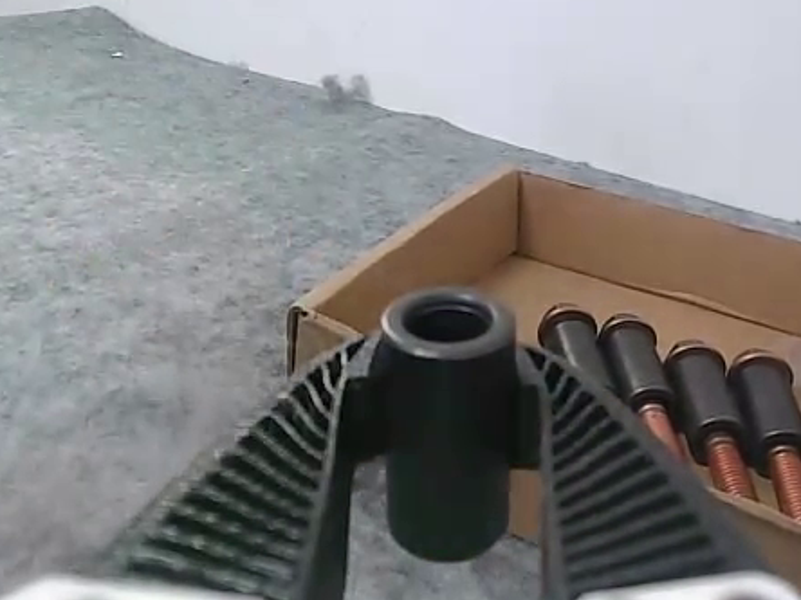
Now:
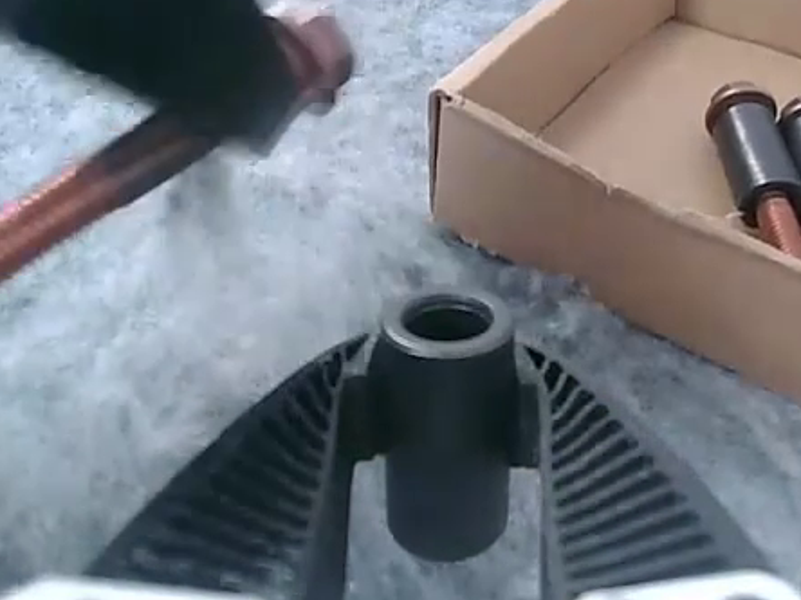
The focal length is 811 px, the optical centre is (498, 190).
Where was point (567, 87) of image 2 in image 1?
hidden
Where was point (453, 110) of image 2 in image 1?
[308, 324]
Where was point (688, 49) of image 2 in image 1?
[527, 277]
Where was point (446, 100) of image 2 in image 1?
[302, 315]
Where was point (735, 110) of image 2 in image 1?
[561, 326]
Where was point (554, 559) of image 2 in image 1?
on the gripper
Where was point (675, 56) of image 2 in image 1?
[517, 284]
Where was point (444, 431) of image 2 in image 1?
moved
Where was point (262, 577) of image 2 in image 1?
on the gripper
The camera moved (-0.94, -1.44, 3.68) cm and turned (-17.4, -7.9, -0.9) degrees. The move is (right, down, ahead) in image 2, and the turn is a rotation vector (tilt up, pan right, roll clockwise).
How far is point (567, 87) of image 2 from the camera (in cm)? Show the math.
Match in image 1: hidden, so can't triangulate
Depth by eye: about 25.9 cm
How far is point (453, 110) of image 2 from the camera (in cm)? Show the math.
Match in image 1: (308, 324)
Lens distortion: small
Without the rotation = (308, 324) rotated by (17.4, 7.9, 0.9) degrees = (424, 73)
Disparity in y = 73 - 110 = -37 px
Pixels from centre = 73 - 190 = -117 px
Depth = (focal length * move down - pixels from centre * move ahead) / disparity = (811 * (-1.44) - (-117) * 3.68) / (-37) = (-1167.84 - (-430.56)) / (-37) = -737.28 / (-37) = 19.9 cm
